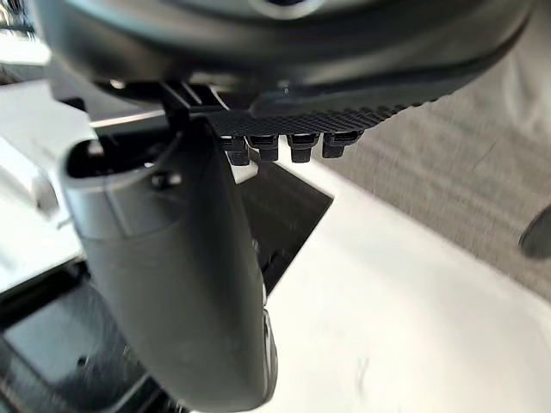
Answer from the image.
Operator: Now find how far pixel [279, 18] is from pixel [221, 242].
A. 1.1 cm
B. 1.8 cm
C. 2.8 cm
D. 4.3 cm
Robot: D
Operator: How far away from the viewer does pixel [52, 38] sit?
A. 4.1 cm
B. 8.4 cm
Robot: A
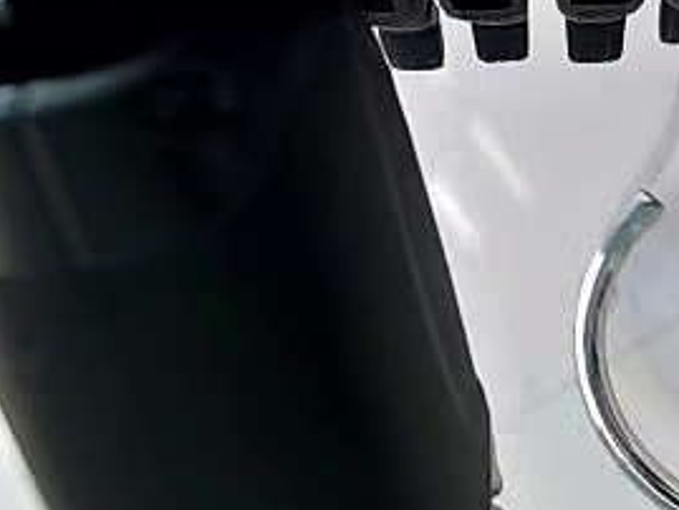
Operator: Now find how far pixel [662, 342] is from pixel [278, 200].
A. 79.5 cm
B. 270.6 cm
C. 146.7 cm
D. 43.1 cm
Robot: D
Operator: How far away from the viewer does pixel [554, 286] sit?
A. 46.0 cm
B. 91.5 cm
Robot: A
